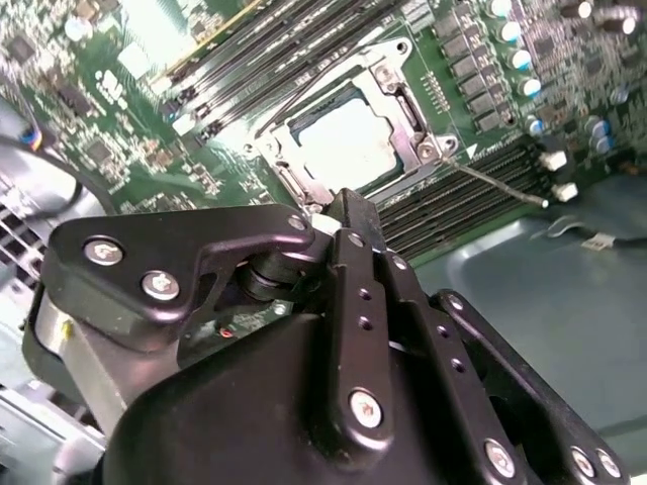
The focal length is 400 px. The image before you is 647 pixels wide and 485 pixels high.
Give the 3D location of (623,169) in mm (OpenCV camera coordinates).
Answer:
(160, -37, 211)

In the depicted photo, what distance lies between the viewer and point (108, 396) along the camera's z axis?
0.219ft

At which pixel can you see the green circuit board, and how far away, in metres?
[132,151], 0.227 metres

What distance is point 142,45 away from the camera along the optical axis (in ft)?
0.650

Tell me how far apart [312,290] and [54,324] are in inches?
2.49

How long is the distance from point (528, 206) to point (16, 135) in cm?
29.1

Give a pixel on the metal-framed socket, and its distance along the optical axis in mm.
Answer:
[405, 113], 204 mm

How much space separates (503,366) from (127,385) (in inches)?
3.45

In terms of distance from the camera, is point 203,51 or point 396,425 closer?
point 396,425

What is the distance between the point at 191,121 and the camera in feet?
0.666

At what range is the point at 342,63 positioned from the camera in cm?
19.7

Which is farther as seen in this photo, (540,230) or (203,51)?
(540,230)

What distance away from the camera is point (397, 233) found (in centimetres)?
24.2

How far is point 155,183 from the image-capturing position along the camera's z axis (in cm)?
23.6

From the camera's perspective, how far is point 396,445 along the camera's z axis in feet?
0.227

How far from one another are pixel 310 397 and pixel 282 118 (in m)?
0.167

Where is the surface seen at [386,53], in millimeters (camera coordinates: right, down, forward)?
(31, -91, 194)

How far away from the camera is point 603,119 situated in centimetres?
20.5

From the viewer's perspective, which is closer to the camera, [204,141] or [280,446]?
[280,446]
